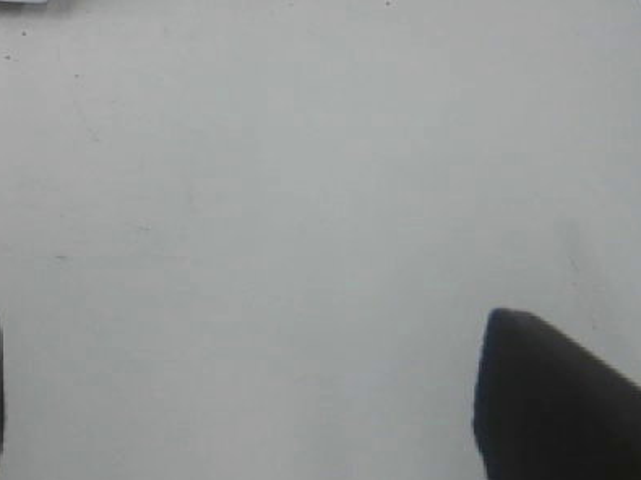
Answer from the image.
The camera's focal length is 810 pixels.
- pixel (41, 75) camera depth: 47 centimeters
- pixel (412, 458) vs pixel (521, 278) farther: pixel (521, 278)
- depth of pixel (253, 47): 50 centimeters
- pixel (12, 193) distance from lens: 42 centimeters
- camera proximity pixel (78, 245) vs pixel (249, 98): pixel (78, 245)
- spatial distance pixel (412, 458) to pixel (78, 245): 19 centimeters
